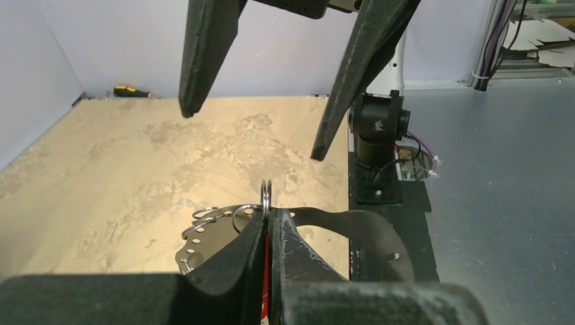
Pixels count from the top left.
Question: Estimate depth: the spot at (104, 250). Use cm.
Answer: I'd say 50.7 centimetres.

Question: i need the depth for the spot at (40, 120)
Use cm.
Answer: It's roughly 79.9 centimetres from the lens.

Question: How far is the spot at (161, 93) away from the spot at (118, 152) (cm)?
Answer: Around 27.5 centimetres, point to point.

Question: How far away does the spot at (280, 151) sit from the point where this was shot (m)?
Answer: I'd say 0.648 metres.

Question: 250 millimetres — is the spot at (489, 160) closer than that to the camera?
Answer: No.

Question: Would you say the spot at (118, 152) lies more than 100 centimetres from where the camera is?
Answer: No.

